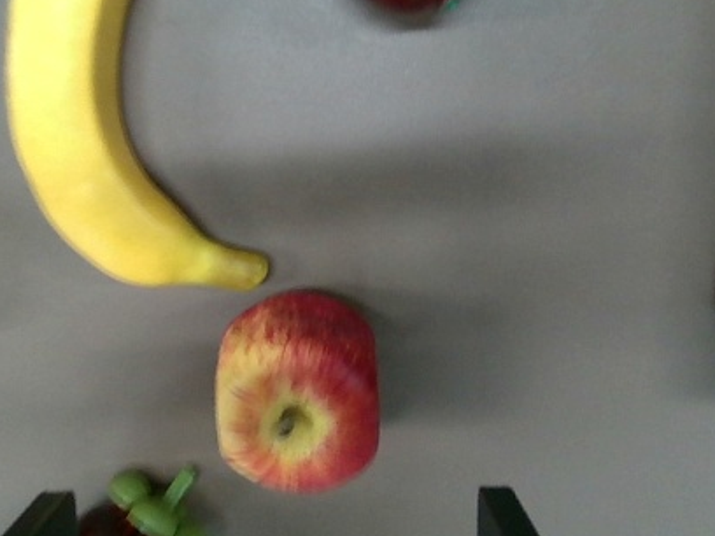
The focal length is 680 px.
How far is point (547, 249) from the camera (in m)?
0.286
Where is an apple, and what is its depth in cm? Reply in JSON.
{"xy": [297, 416], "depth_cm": 24.9}
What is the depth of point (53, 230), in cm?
29.1
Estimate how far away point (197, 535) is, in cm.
31.4
